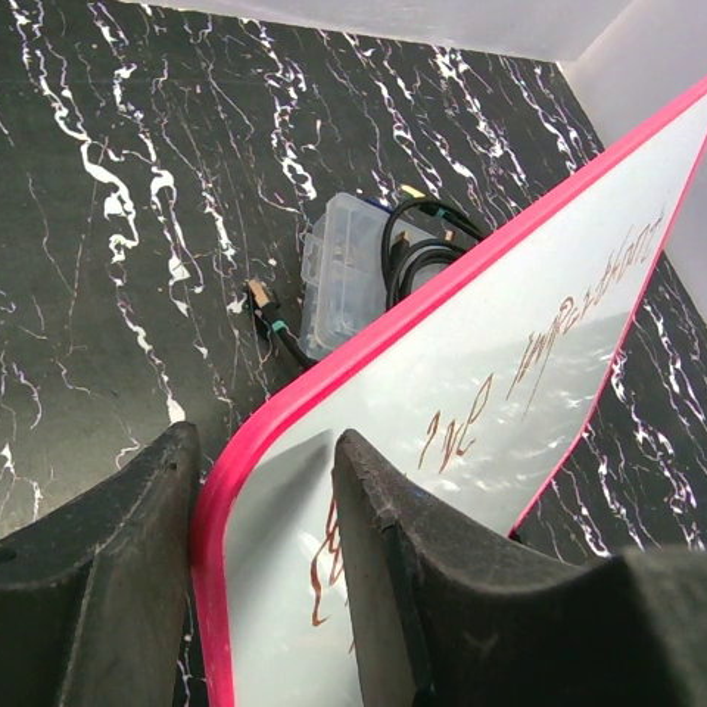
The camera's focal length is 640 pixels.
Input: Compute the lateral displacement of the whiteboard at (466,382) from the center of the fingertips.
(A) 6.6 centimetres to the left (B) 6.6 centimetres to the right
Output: (B) 6.6 centimetres to the right
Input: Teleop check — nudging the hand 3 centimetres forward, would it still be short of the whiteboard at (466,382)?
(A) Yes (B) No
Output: (A) Yes
